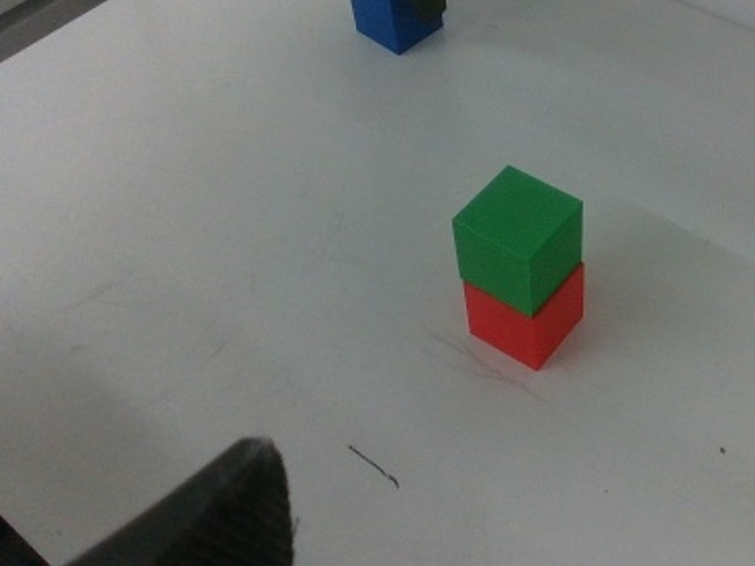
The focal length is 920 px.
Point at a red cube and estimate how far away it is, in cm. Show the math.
Location: (524, 319)
Endpoints: (469, 332), (584, 313)
Apparent span = √((584 − 469)² + (332 − 313)²) = 117 px
Actual span ≈ 7.0 cm
Distance = focal length × actual span ÷ apparent span = 920 × 7.0 ÷ 117 = 55.0 cm
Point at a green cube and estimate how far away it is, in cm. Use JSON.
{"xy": [518, 238], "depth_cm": 47.3}
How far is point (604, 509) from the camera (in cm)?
48.8
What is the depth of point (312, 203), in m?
0.64
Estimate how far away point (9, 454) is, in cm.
51.7
